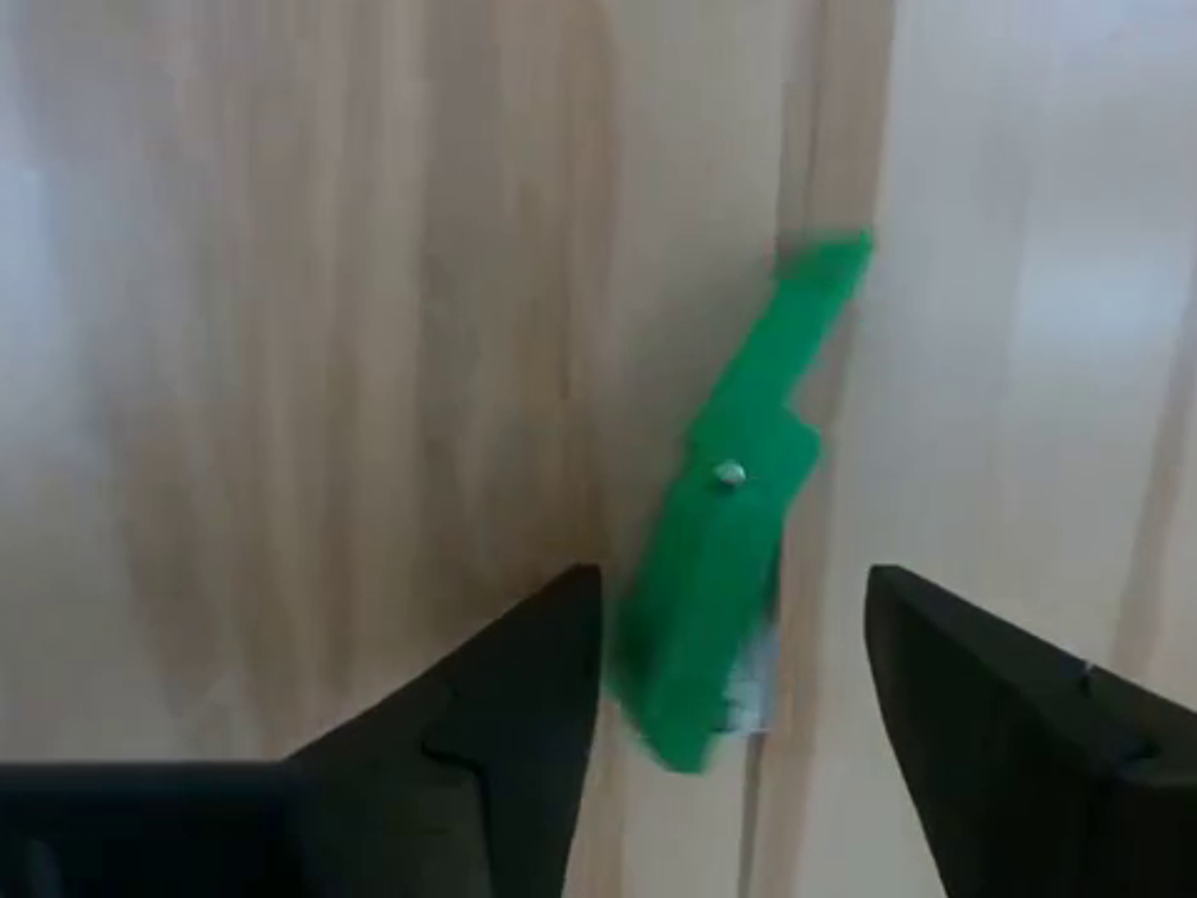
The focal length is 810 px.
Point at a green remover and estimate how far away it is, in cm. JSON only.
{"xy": [724, 510], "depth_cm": 10.6}
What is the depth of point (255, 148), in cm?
9.0
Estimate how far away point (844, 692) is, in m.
0.134
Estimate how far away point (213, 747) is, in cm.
10.1
